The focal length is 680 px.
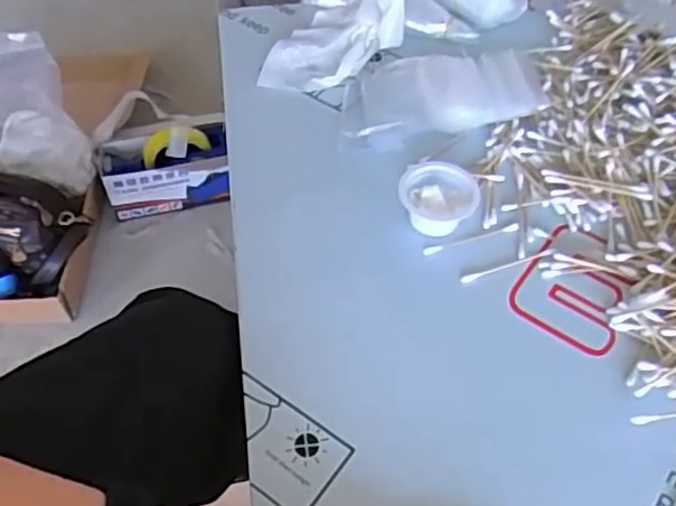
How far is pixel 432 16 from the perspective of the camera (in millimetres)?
592

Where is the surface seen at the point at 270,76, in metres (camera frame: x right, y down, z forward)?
(-0.057, -0.148, 0.566)

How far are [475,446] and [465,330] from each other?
76 mm

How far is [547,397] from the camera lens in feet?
1.324

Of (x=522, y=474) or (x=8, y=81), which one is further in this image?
(x=8, y=81)

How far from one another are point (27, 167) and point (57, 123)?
0.251ft

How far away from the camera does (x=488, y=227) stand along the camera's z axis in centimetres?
47.5

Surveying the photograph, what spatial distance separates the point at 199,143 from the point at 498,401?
73.6 cm

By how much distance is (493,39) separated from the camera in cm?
61.0

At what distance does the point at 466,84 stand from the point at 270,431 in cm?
31.1

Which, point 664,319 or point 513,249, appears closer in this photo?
point 664,319

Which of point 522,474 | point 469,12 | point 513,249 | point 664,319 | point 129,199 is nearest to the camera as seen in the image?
point 522,474

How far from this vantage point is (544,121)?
0.534m

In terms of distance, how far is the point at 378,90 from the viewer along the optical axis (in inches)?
21.22

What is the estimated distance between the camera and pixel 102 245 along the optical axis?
1.043 meters

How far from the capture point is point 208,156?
1012 millimetres

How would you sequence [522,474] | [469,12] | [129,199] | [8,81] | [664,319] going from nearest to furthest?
[522,474] < [664,319] < [469,12] < [8,81] < [129,199]

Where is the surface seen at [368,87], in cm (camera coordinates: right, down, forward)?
(2.5, -13.4, 55.0)

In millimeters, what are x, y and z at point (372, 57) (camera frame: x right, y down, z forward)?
(29, -168, 582)

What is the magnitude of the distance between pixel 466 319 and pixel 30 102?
2.403 ft

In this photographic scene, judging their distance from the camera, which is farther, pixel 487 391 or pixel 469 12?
pixel 469 12

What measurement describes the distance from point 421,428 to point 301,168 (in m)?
0.215

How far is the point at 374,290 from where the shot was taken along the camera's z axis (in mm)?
452
